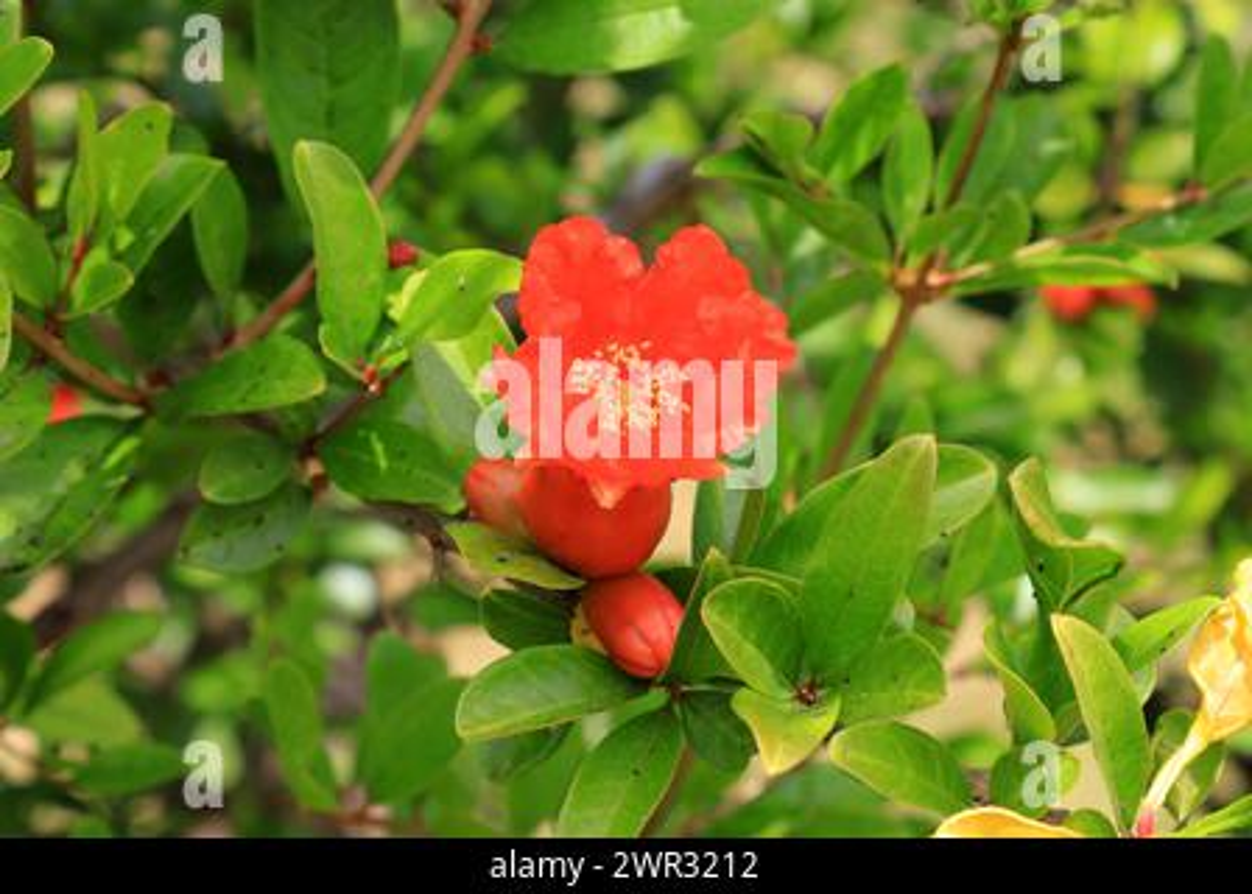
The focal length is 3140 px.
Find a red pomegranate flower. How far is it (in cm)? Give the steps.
Location: (638, 356)
Endpoints: (496, 361), (795, 350)
Apparent size = √((795 − 496)² + (361 − 350)²) = 299 px
Physical size ≈ 4.2 cm
Distance = focal length × physical size / apparent size = 3140 × 4.2 / 299 = 44.1 cm
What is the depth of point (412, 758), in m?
0.545
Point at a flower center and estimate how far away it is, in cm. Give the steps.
Location: (630, 386)
Endpoints: (571, 367), (688, 406)
Apparent size = √((688 − 571)² + (406 − 367)²) = 123 px
Physical size ≈ 1.7 cm
Distance = focal length × physical size / apparent size = 3140 × 1.7 / 123 = 43.4 cm
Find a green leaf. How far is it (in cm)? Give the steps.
Location: (867, 554)
Endpoints: (817, 671), (920, 437)
Apparent size = √((920 − 817)² + (671 − 437)²) = 256 px
Physical size ≈ 3.5 cm
Distance = focal length × physical size / apparent size = 3140 × 3.5 / 256 = 42.9 cm
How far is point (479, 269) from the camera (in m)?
0.453
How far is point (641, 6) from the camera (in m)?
0.494
